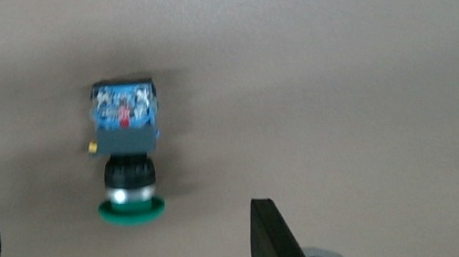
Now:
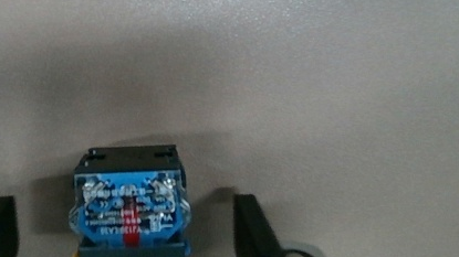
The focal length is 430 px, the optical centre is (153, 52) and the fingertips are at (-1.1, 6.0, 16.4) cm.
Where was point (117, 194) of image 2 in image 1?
[116, 98]
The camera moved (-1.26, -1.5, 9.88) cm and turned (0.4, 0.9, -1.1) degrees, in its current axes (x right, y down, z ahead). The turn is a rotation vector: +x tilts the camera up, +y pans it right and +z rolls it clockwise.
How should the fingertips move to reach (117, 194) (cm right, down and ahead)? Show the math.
Match in image 1: (116, 98)
Lens distortion: small
Without the rotation = (116, 98) rotated by (-0.4, -0.9, 1.1) degrees = (108, 100)
Shift in y = 100 - 194 = -94 px
Pixels from centre = 100 - 52 = 48 px
Depth = (focal length * move down - pixels from centre * move ahead) / shift = (430 * (-1.5) - 48 * 9.88) / (-94) = (-645 - 474.24) / (-94) = -1119.24 / (-94) = 11.9 cm
Right of the camera = (x - centre x) * depth / focal length = (117 - 153) * 11.9 / 430 = -1.0 cm
Down from the camera = (y - centre y) * depth / focal length = (194 - 52) * 11.9 / 430 = 3.9 cm
Offset = (right, down, depth) - fingertips = (-1.0, 3.9, 11.9) - (-1.1, 6.0, 16.4) = (0.1, -2.1, -4.5) cm
Is that point where the fingertips would close? no
